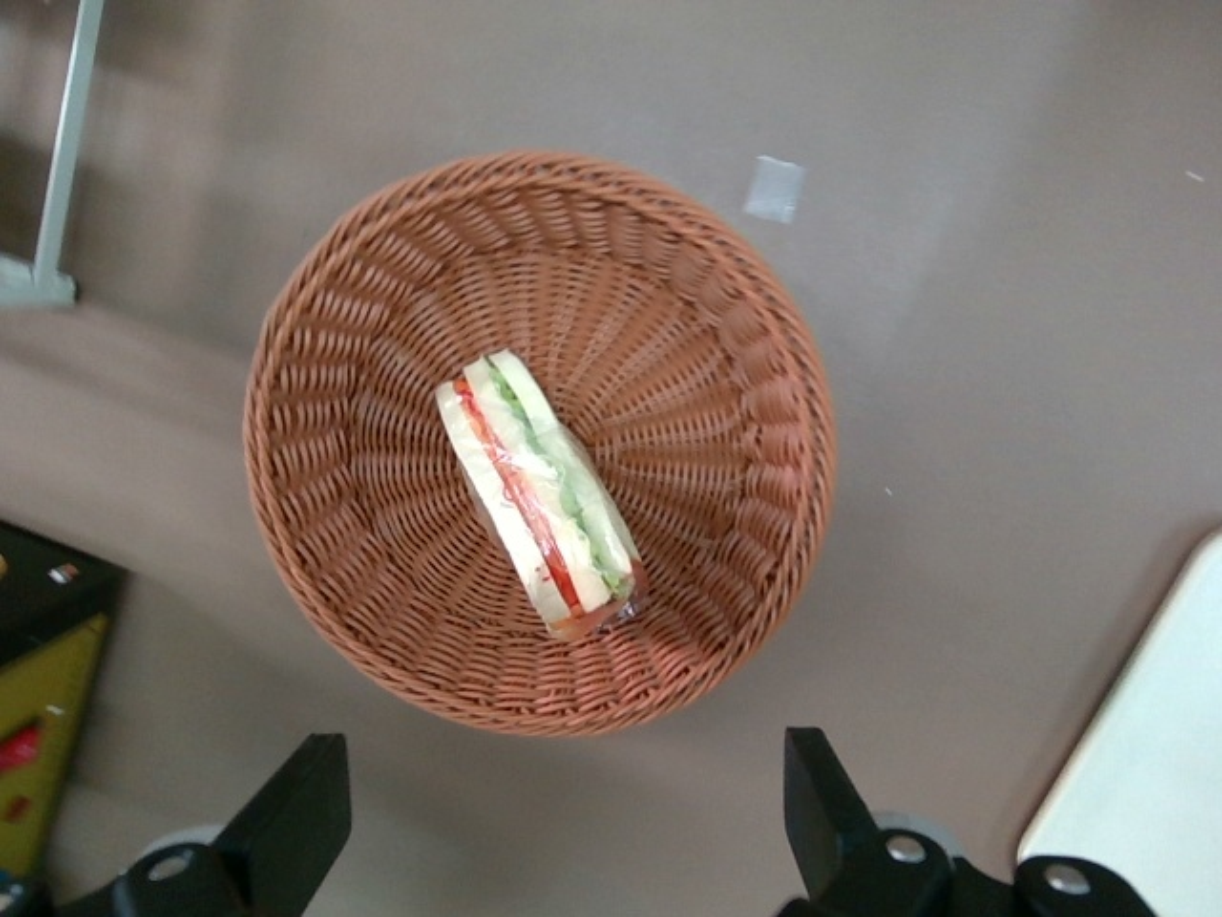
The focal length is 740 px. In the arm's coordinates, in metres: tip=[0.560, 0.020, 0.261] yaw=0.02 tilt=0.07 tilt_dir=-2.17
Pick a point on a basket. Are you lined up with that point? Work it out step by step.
Basket: pixel (363, 575)
Where the gripper would land: (602, 503)
Offset right in the picture: about -0.137 m
Offset up in the picture: about -0.059 m
Picture right, in the arm's axes = (cos(yaw), sin(yaw)) = (cos(0.02), sin(0.02)) = (1.000, 0.020)
Picture up, in the arm's axes = (-sin(yaw), cos(yaw)) = (-0.020, 1.000)
Move = offset right * picture right + offset up * picture up = -0.137 * (1.000, 0.020) + (-0.059) * (-0.020, 1.000) = (-0.136, -0.062) m
Target = tip + move = (0.560, 0.020) + (-0.136, -0.062) = (0.424, -0.042) m
Distance to move = sqrt((-0.136)^2 + (-0.062)^2) = 0.149 m
Lined up (within 0.02 m)? 0.149 >= 0.02, so no
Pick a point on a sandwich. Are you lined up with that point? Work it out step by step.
Sandwich: pixel (541, 495)
Where the gripper would land: (602, 503)
Offset right in the picture: about -0.028 m
Offset up in the picture: about 0.003 m
Picture right, in the arm's axes = (cos(yaw), sin(yaw)) = (cos(0.02), sin(0.02)) = (1.000, 0.020)
Picture up, in the arm's axes = (-sin(yaw), cos(yaw)) = (-0.020, 1.000)
Move = offset right * picture right + offset up * picture up = -0.028 * (1.000, 0.020) + 0.003 * (-0.020, 1.000) = (-0.028, 0.002) m
Target = tip + move = (0.560, 0.020) + (-0.028, 0.002) = (0.532, 0.022) m
Distance to move = sqrt((-0.028)^2 + 0.002^2) = 0.028 m
Lined up (within 0.02 m)? 0.028 >= 0.02, so no
